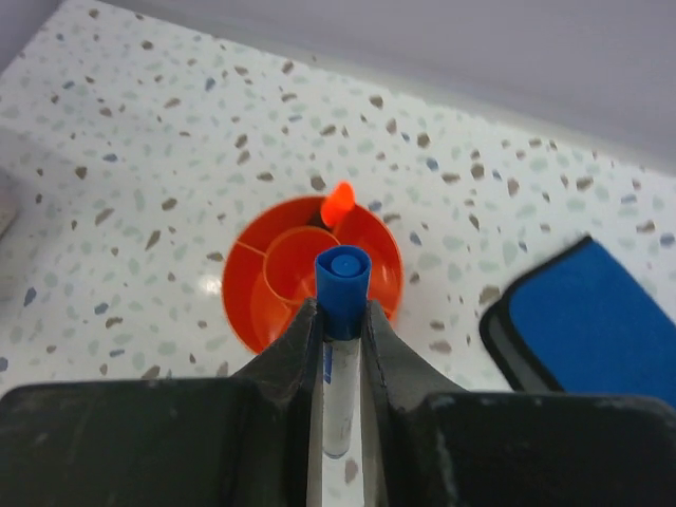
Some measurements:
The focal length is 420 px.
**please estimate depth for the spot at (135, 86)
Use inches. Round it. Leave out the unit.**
21

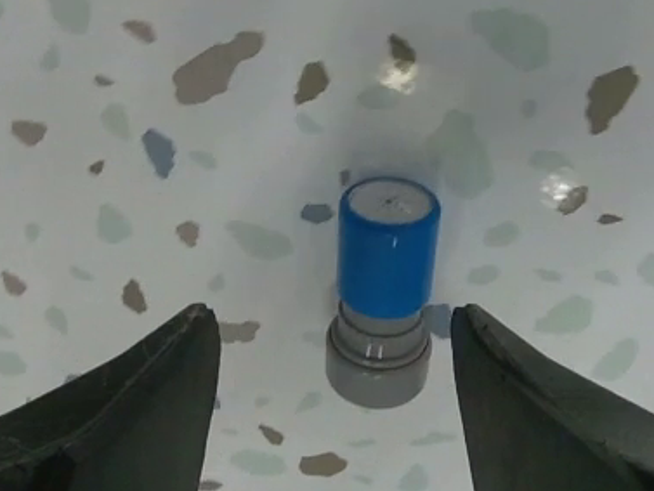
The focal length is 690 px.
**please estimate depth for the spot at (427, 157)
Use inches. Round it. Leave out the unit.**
7

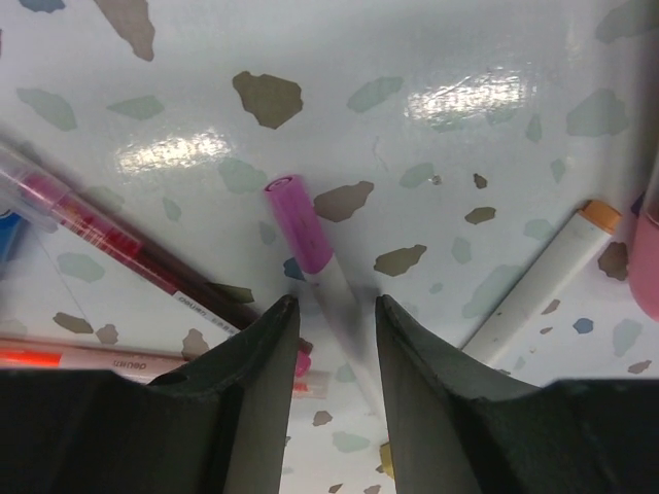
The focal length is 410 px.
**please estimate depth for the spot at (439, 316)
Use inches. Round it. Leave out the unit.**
6

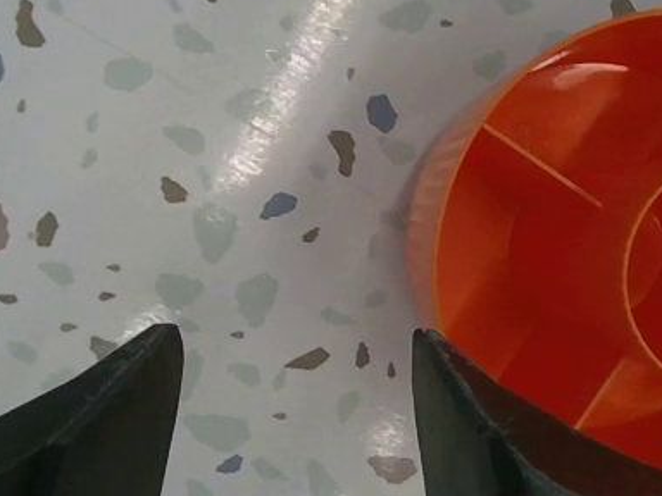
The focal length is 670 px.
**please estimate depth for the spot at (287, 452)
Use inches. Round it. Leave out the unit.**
11

